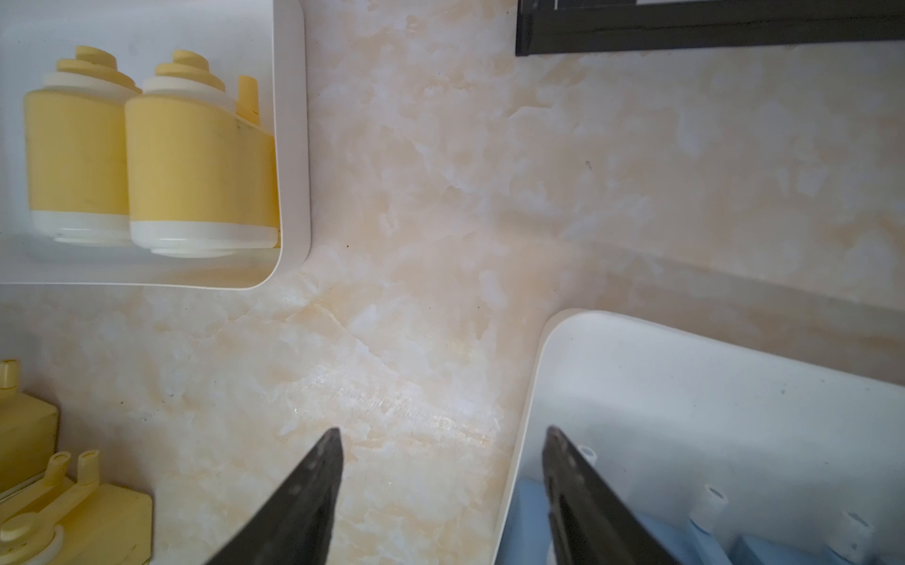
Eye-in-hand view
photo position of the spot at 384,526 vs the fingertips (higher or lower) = Lower
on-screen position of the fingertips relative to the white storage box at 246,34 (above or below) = Below
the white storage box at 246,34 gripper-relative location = Left by 13 cm / up by 13 cm / forward by 19 cm
